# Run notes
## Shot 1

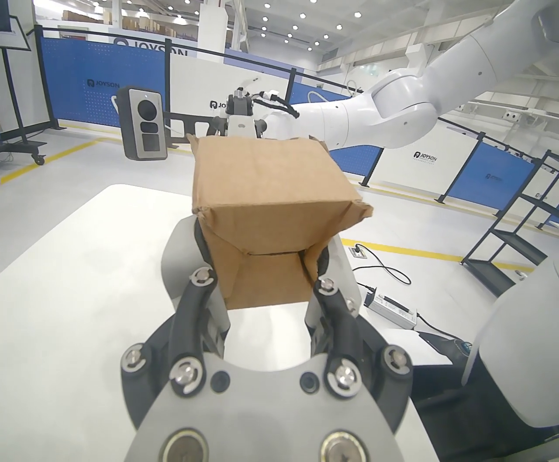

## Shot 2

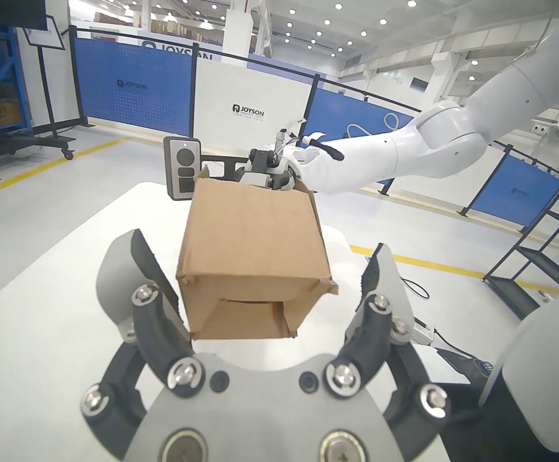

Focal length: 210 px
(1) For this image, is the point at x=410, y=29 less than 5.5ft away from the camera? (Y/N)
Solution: N
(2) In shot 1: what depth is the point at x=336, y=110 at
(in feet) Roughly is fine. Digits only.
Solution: 1
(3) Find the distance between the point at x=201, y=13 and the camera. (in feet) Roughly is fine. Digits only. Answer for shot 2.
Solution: 12
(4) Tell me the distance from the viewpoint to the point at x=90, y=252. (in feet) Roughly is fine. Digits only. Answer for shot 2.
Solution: 1
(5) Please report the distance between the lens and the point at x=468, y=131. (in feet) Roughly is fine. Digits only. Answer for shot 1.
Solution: 10
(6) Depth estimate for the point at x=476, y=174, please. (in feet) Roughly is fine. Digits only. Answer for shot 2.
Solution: 10
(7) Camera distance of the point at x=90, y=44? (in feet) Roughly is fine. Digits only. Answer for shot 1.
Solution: 7
